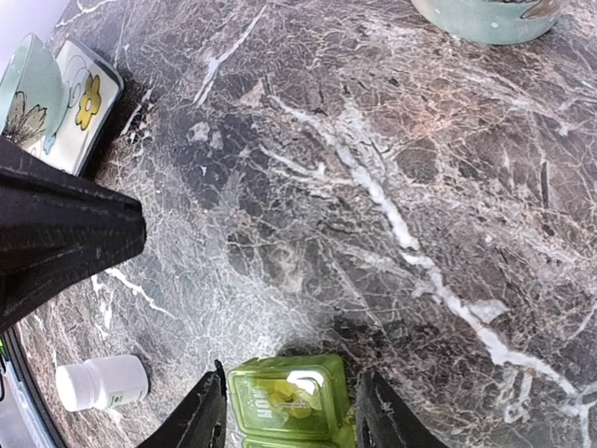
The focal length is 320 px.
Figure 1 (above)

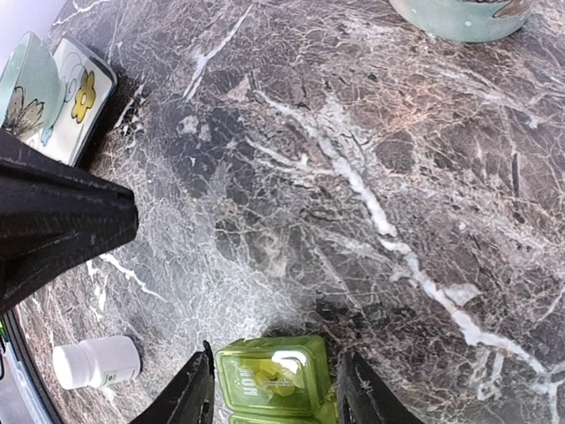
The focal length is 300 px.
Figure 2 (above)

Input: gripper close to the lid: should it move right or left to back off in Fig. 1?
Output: right
